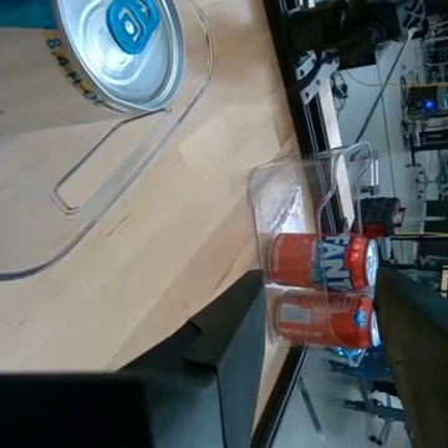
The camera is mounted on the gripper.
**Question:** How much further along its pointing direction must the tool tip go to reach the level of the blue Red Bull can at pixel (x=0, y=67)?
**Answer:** 1.5 in

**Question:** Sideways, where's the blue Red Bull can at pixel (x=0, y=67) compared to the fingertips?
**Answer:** 3.8 in left

